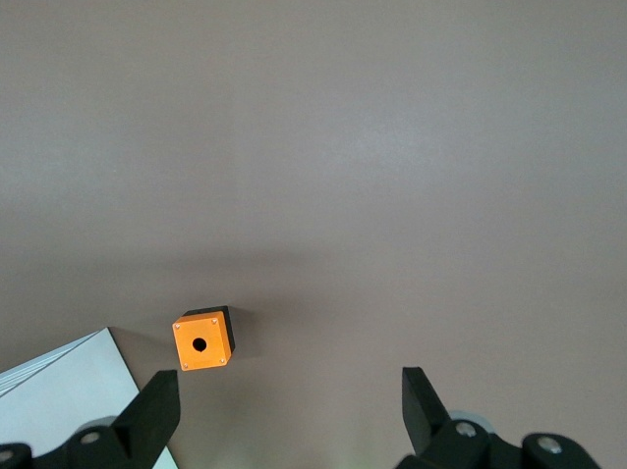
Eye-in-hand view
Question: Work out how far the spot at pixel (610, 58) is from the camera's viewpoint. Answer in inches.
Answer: 22.5 in

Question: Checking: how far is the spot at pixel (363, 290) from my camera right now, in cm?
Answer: 62.8 cm

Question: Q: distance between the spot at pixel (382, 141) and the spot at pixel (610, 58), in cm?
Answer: 36.5 cm

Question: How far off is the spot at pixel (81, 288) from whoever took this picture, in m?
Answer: 0.641 m

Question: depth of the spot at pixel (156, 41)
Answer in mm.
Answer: 589 mm

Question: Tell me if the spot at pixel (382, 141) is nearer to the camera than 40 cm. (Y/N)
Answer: N

